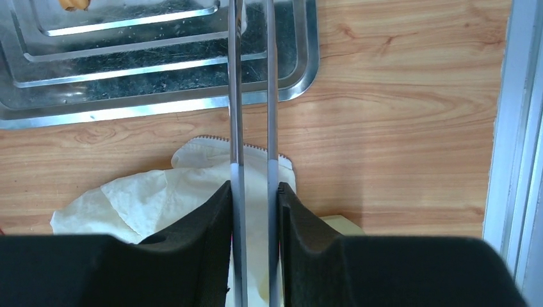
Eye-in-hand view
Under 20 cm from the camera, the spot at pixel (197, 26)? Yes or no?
no
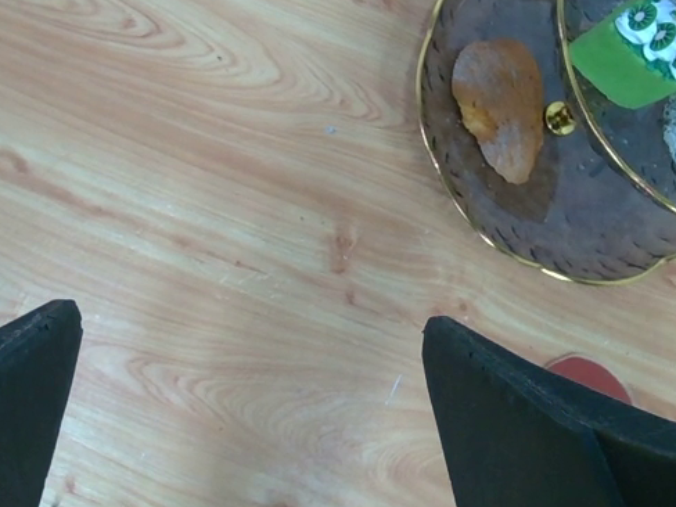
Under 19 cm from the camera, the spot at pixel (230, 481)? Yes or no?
no
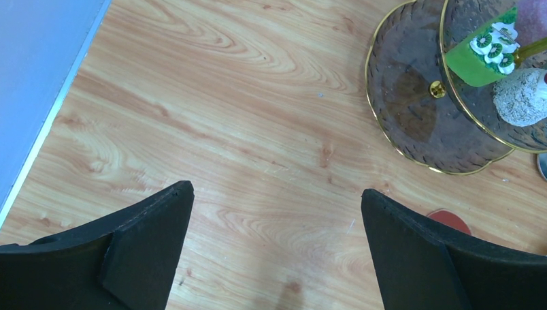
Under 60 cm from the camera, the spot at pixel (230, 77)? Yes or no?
yes
